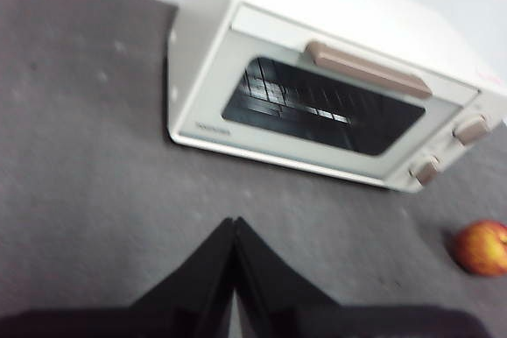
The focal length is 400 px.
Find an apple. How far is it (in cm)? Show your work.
Position in the image: (481, 245)
Endpoints: (480, 220), (480, 274)
Size in the image = 274 - 220 = 54 px
True size ≈ 7.0 cm
Distance from the camera = focal length × true size / size in the image = 400 × 7.0 / 54 = 51.9 cm
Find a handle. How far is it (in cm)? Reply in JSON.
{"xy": [334, 59], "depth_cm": 35.1}
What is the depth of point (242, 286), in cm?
10.3
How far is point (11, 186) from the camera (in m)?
0.35
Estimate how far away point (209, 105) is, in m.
0.41
